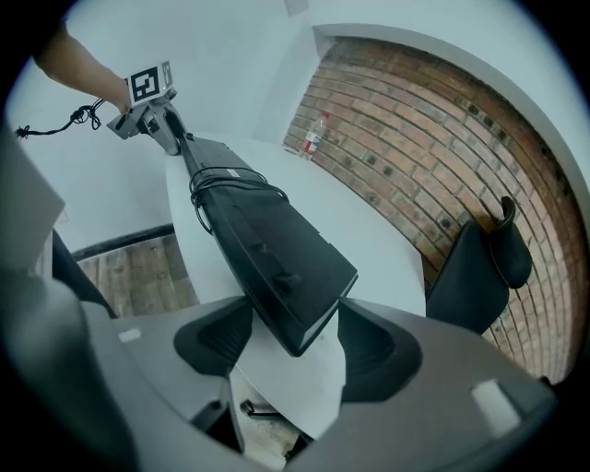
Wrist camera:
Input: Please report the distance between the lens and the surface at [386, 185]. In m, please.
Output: 0.466 m.
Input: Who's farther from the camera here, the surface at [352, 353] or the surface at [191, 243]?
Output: The surface at [191, 243].
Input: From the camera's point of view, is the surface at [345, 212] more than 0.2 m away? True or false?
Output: True.
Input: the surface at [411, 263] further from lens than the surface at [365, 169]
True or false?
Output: False.
